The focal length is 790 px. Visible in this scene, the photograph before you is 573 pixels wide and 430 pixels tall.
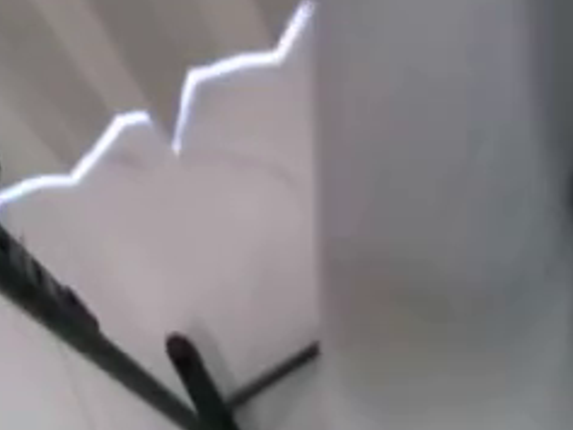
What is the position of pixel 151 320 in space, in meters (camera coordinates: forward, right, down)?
(1.190, -0.208, 0.159)

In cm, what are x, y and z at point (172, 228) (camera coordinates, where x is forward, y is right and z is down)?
(126.4, -18.6, 2.0)

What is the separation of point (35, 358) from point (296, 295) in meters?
0.417

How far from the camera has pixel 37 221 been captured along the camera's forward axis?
1.318 m

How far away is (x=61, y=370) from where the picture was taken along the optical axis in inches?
46.50

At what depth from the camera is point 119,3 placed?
1.171m

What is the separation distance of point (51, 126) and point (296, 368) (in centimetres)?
55.9

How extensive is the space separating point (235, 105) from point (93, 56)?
27.0cm

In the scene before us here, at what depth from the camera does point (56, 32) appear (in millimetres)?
1154

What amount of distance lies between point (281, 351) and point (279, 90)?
1.549 feet

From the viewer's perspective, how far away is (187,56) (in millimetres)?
1334

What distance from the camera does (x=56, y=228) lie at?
1303mm

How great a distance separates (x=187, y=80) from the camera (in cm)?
137.2

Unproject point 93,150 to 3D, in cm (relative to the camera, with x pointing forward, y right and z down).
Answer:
(136.0, -34.3, -11.4)

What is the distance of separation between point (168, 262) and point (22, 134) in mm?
317

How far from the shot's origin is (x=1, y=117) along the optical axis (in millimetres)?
1192

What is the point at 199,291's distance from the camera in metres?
1.198

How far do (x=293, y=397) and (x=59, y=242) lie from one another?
0.479 m

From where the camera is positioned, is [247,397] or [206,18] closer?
[247,397]
